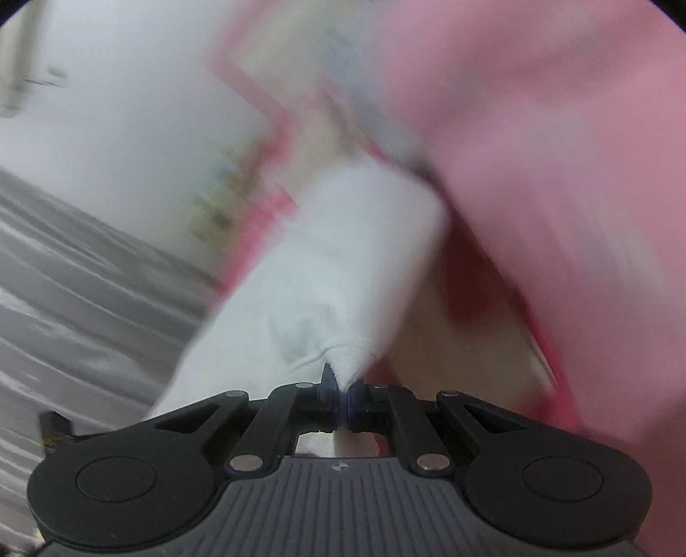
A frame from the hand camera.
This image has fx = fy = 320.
In this image, which is closer: pixel 96,308 or pixel 486,501?
Answer: pixel 486,501
At what distance from the camera does pixel 218,245 appear? Answer in m. Digits only.
Answer: 1.66
I want to know how far pixel 126,346 is from the camera. Answer in m. Digits only.
Answer: 1.26
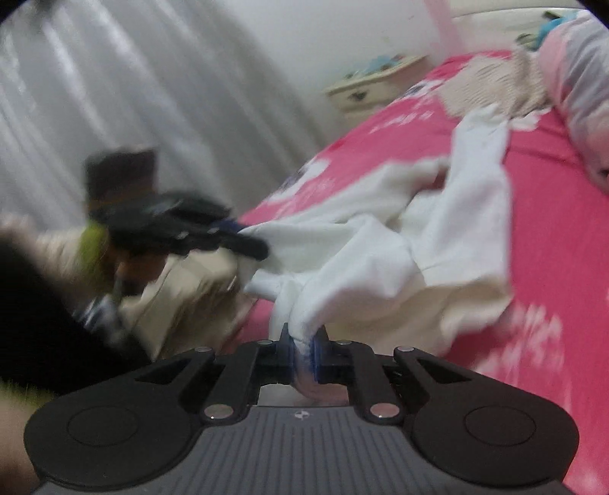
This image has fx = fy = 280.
In this image, which is closer: pixel 246,135 or pixel 182,89?
Answer: pixel 182,89
At what distance from the camera does pixel 169,50 appear? Answer in m. Digits only.
Answer: 1.02
I want to know how far pixel 403,160 is from the camera. Answer in m. Digits only.
Answer: 0.53
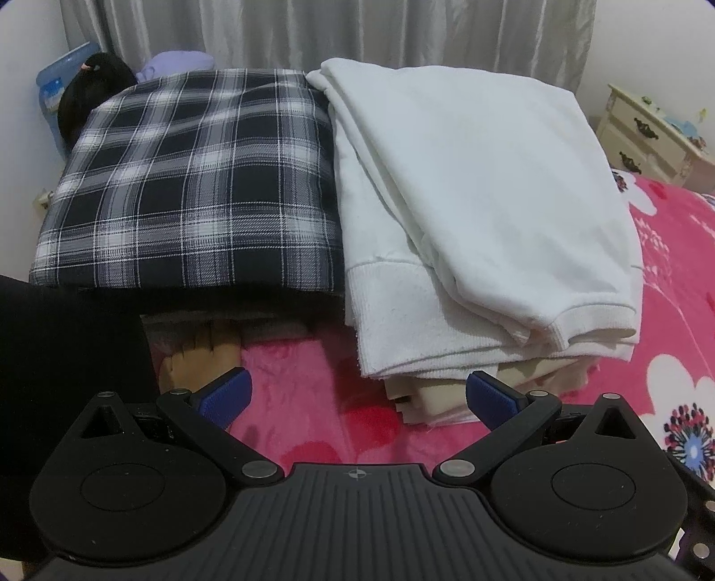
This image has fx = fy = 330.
In this image, which is closer: pixel 184,265 or pixel 597,123?
Answer: pixel 184,265
At what distance from the camera does pixel 547,515 appear? Answer in m. Digits only.
Answer: 0.04
I want to know how far pixel 338,387 is from the camera. Answer in m. Digits only.
Answer: 0.24
